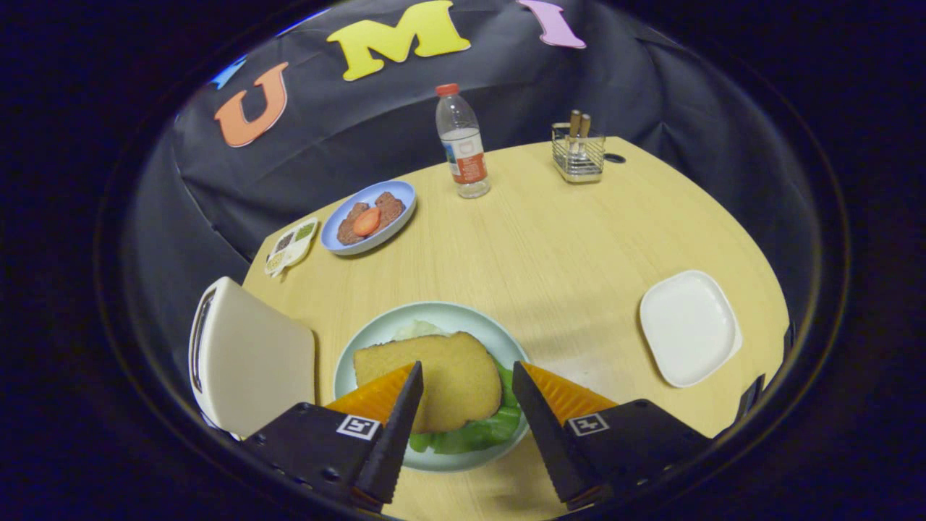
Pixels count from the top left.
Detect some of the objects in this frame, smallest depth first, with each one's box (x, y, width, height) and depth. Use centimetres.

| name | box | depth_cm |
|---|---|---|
| bread slice | [353, 332, 148, 101] | 15.2 |
| light green plate | [334, 302, 196, 171] | 22.2 |
| clear plastic bottle | [436, 83, 54, 115] | 28.2 |
| metal wire basket | [551, 122, 54, 60] | 33.1 |
| orange tomato slice | [353, 206, 28, 31] | 38.1 |
| brown meat patty | [337, 203, 32, 42] | 38.6 |
| brown meat patty | [373, 192, 32, 42] | 40.6 |
| white divided sauce dish | [264, 217, 54, 60] | 42.2 |
| blue oval plate | [320, 180, 97, 75] | 44.0 |

